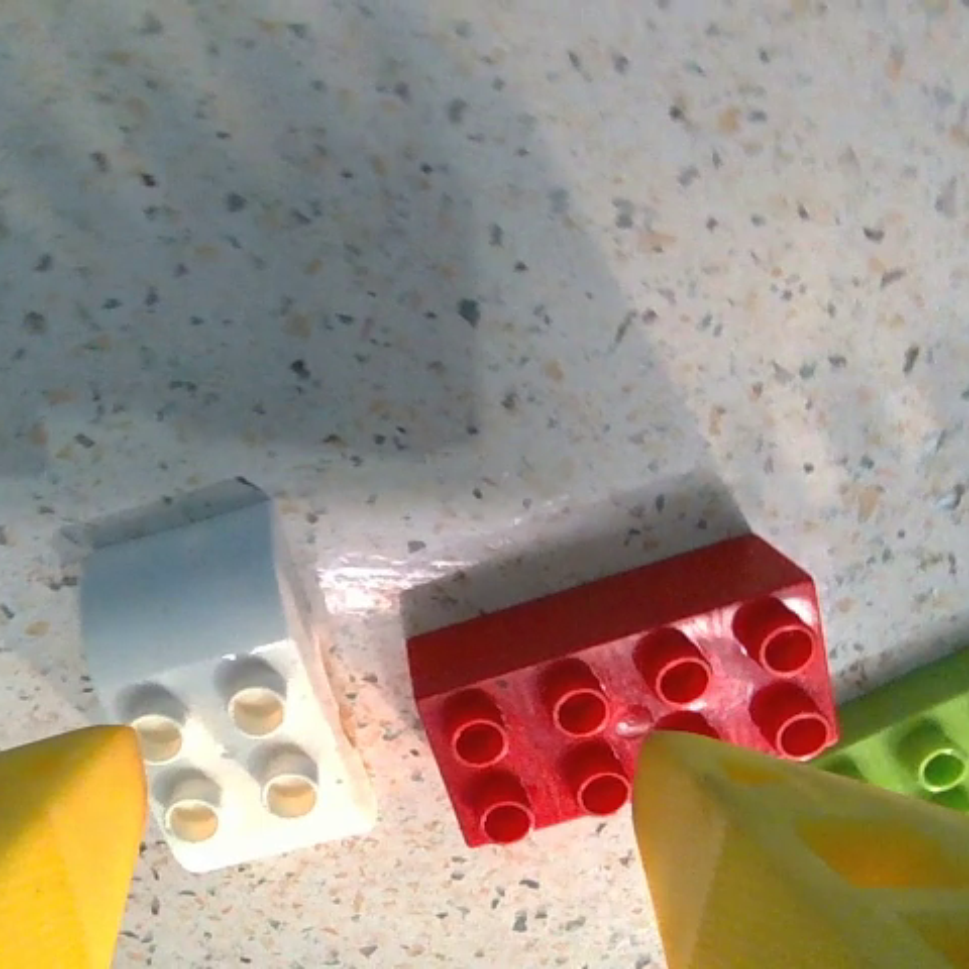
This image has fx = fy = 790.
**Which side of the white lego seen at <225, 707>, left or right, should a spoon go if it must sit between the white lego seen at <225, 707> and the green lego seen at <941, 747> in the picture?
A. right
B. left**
A. right

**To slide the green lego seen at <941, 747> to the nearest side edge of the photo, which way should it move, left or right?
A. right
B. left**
A. right

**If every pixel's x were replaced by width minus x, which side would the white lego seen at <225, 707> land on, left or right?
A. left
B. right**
B. right

